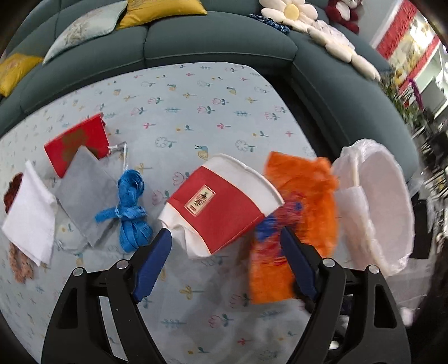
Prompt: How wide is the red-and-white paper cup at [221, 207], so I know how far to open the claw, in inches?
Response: 2.9 inches

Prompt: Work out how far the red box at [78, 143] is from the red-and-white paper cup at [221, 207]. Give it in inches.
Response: 7.1 inches

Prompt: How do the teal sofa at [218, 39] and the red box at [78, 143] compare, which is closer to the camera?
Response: the red box

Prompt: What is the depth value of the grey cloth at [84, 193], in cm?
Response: 14.7 centimeters

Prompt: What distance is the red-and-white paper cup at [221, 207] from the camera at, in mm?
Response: 131 millimeters

